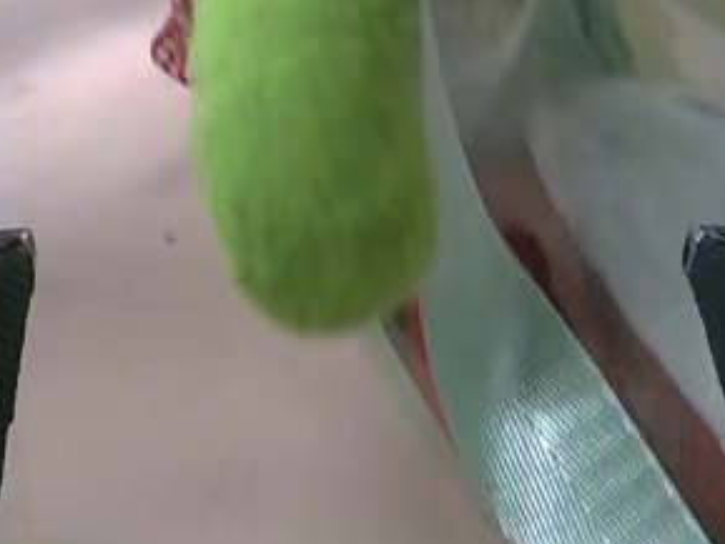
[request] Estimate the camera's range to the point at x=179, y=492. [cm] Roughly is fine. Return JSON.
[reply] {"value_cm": 21}
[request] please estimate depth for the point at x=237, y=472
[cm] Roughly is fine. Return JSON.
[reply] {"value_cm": 21}
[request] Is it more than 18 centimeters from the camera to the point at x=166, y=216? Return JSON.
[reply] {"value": true}
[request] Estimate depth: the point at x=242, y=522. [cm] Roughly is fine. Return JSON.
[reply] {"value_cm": 20}
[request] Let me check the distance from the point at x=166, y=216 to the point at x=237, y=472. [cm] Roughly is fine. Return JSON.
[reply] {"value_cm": 8}
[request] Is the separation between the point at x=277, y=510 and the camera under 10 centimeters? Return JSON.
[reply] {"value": false}
